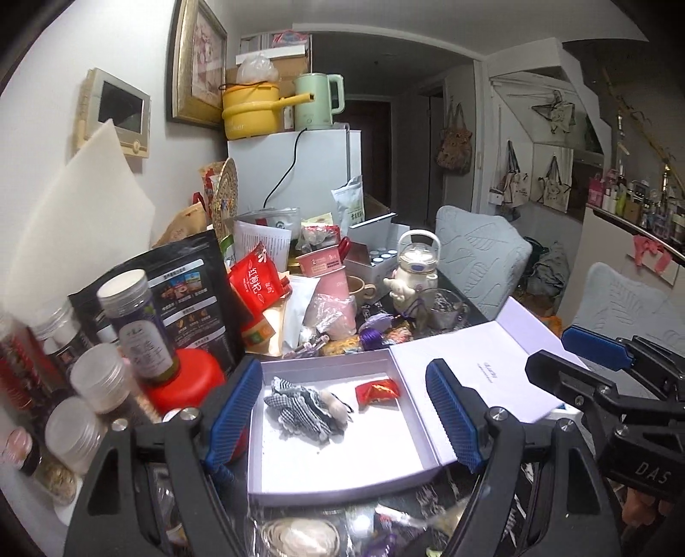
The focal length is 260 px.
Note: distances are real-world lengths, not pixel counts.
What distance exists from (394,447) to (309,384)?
0.590 ft

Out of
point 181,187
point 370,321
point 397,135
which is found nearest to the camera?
point 370,321

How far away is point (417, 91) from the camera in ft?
7.799

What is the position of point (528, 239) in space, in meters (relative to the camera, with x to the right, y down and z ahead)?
(1.593, -0.424, 1.789)

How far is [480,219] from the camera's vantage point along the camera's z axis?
745mm

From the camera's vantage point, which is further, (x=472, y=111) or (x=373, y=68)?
(x=373, y=68)

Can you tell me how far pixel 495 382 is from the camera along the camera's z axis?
32.1 cm

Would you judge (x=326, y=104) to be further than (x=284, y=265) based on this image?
Yes

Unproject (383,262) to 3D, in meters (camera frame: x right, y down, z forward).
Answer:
(0.104, -0.068, 0.634)

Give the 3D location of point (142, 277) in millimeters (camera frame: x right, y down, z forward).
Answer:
(-189, -12, 198)

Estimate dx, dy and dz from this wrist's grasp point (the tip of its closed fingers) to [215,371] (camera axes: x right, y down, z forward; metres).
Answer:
(-0.144, 0.059, 0.137)

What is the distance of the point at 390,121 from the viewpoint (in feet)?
10.589

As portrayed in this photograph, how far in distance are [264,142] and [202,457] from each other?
39.48 inches

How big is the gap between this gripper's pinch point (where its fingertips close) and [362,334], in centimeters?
30.7

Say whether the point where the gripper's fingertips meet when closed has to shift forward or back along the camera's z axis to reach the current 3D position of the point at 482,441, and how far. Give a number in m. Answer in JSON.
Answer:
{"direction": "back", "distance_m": 0.068}

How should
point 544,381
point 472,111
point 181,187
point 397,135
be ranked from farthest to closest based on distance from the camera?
point 397,135, point 472,111, point 181,187, point 544,381

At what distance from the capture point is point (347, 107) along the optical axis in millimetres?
3098

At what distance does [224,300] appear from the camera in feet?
1.144

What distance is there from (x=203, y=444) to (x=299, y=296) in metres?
0.404

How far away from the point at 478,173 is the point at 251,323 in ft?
6.438

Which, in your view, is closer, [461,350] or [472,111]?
[461,350]

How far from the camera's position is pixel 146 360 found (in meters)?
0.207

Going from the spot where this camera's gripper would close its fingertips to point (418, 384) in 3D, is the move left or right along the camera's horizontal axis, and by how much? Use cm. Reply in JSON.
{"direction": "right", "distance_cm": 11.2}

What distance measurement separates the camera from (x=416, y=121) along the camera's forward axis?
9.057ft

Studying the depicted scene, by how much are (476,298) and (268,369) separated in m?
0.573

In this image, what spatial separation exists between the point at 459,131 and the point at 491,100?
0.447m

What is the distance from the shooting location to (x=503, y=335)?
40.5 cm
